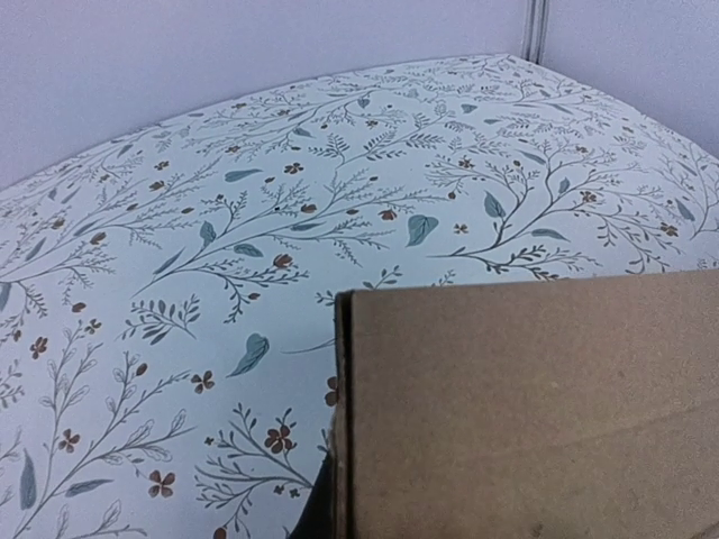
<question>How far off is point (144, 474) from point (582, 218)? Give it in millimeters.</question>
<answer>310 mm</answer>
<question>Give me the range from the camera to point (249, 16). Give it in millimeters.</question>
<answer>403 mm</answer>
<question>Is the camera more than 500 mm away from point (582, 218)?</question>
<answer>no</answer>
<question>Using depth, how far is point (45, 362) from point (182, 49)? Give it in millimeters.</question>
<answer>392 mm</answer>
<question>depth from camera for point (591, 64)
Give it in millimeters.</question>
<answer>513 mm</answer>
